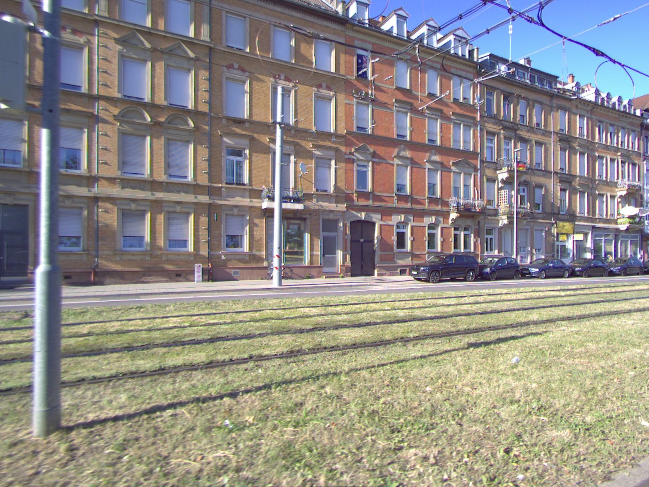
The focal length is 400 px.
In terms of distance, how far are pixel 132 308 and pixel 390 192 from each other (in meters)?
20.1

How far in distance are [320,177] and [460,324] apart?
19.2 metres

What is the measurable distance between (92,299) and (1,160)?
1021cm

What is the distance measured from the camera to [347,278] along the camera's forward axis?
23.1 meters

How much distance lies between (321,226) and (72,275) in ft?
43.7

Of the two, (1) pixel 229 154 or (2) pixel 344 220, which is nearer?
(1) pixel 229 154

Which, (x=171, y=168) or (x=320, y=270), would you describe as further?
(x=320, y=270)

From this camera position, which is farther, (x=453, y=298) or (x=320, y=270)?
(x=320, y=270)

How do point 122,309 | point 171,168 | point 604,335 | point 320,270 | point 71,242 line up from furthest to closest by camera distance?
point 320,270 > point 171,168 > point 71,242 > point 122,309 > point 604,335

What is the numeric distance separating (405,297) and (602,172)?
38.0 m

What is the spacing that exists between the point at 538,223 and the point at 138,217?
31273 millimetres

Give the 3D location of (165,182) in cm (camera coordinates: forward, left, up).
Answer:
(2122, 822, 306)

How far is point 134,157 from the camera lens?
817 inches

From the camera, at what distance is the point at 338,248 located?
25744 mm

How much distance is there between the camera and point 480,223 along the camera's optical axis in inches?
1228

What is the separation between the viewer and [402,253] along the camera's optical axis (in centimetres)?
2782

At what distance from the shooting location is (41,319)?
8.44 m

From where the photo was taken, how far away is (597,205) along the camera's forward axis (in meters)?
38.5

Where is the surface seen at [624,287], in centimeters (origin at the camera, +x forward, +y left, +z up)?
(1407, -1103, -157)

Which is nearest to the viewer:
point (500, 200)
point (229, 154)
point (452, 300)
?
point (452, 300)

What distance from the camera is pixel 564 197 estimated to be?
35.8 metres

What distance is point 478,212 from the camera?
30127mm

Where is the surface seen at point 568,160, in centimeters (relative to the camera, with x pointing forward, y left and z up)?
(3623, -2291, 742)
